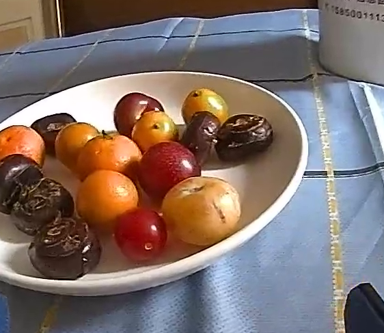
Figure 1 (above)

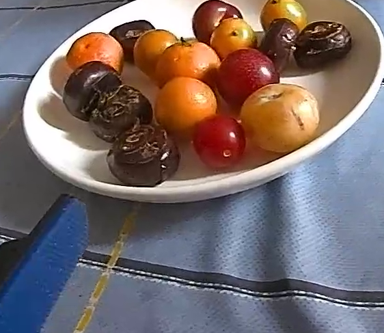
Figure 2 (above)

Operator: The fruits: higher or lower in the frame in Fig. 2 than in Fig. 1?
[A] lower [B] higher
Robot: B
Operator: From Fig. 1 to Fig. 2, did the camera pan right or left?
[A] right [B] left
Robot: B
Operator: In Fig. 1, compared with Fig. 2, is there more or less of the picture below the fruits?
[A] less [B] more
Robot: A
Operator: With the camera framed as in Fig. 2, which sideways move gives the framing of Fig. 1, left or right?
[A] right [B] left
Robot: A
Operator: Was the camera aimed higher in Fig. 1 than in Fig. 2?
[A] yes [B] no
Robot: A
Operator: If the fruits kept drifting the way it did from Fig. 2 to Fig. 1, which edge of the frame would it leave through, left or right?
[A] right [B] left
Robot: B
